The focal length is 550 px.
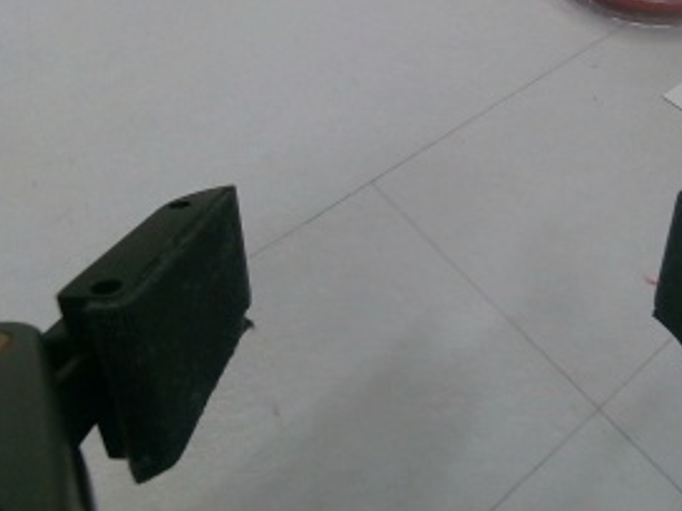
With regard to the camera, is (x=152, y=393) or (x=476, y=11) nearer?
(x=152, y=393)

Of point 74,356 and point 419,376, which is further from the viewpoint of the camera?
point 419,376

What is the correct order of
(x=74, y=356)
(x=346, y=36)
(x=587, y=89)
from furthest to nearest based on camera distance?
(x=346, y=36) > (x=587, y=89) > (x=74, y=356)

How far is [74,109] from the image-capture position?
0.668 ft

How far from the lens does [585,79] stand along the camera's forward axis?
184 millimetres

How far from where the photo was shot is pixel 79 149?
0.632 ft

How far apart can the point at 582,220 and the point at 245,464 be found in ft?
0.369

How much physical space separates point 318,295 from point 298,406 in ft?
0.101

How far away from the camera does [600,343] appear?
0.132 m

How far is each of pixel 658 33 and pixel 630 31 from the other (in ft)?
0.034

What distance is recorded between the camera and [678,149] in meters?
0.162

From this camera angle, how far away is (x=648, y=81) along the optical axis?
0.180 metres

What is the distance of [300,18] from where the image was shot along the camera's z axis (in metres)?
0.219

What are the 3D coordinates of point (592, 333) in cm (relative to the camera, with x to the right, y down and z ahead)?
(6.5, 2.0, 13.4)

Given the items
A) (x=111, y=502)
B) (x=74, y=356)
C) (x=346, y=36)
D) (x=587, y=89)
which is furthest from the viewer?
(x=346, y=36)

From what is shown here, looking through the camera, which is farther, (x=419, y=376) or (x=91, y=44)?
(x=91, y=44)

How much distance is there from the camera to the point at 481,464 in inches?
4.76

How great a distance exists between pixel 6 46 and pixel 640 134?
0.234 m

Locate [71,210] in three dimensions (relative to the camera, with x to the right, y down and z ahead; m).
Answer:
(-0.080, -0.013, 0.178)

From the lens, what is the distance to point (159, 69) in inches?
8.30

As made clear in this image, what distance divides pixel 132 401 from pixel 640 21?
0.214m

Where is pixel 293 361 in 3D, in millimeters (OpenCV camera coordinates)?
(-12, 27, 141)
